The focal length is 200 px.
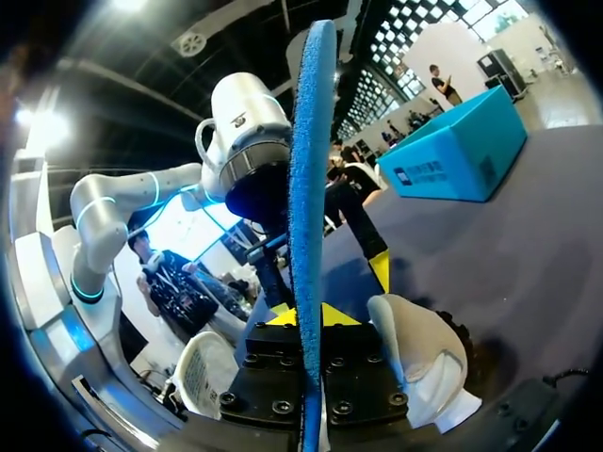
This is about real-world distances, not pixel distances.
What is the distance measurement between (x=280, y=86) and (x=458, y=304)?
713.5 centimetres

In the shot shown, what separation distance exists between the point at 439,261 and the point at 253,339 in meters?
0.265

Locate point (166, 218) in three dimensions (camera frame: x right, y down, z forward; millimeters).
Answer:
(-1471, -125, 1562)

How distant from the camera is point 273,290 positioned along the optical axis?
7.47 inches

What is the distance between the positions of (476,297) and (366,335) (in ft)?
0.545

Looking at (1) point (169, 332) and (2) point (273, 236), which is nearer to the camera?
(2) point (273, 236)

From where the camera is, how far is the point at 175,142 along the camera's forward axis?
4.451 metres

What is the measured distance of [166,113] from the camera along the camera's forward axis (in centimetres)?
344.3

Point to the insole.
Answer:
[308,180]

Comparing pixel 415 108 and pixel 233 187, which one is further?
pixel 415 108

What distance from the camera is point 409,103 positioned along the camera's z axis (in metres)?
5.330

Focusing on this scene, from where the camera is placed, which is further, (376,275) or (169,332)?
(169,332)

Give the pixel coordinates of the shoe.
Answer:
[419,362]

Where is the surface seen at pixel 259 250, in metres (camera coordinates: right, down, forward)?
(-0.058, 0.020, 0.201)

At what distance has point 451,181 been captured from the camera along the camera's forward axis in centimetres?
30.2

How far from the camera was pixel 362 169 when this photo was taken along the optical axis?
1.517 m

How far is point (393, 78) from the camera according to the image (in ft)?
16.696

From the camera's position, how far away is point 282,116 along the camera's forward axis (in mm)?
207

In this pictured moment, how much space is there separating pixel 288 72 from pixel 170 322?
715.6 cm
